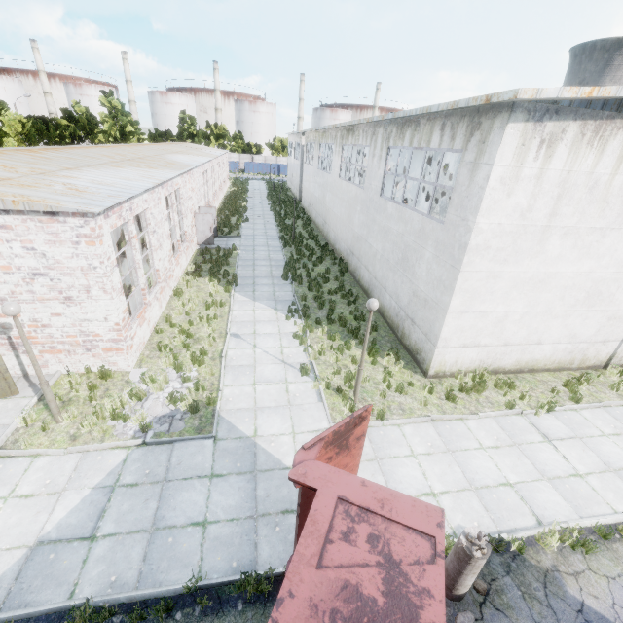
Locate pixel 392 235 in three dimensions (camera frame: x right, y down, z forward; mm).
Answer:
(3433, -3227, 13156)

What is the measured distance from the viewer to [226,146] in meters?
74.8

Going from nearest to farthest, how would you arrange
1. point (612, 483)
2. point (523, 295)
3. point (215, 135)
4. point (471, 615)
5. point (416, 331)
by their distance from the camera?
point (471, 615)
point (612, 483)
point (523, 295)
point (416, 331)
point (215, 135)

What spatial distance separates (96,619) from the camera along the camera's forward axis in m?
4.86

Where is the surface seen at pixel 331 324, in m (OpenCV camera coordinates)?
(0.86, 0.56, 13.36)

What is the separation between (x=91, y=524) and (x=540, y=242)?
12.7 meters

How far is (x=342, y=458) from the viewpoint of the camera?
5.22 m

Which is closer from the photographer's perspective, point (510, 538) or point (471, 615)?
point (471, 615)

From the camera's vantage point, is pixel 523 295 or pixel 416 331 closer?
pixel 523 295

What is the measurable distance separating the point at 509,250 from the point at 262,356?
8425mm

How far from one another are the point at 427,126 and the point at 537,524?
11411 millimetres

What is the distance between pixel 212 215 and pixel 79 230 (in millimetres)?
16227

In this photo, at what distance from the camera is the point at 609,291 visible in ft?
33.3

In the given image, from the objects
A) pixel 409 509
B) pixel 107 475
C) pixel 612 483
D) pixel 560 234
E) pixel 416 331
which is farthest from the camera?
pixel 416 331

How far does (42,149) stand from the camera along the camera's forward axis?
14508mm

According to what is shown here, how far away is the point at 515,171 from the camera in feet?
25.4

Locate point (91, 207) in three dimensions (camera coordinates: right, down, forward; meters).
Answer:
(-5.46, -2.57, 7.72)

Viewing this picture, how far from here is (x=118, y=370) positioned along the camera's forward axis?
9.97 metres

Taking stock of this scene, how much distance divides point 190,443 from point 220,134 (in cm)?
7912

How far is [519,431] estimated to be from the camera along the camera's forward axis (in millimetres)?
8930

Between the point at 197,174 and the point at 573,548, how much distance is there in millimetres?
25413

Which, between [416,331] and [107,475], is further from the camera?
[416,331]

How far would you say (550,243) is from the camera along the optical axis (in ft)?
29.2
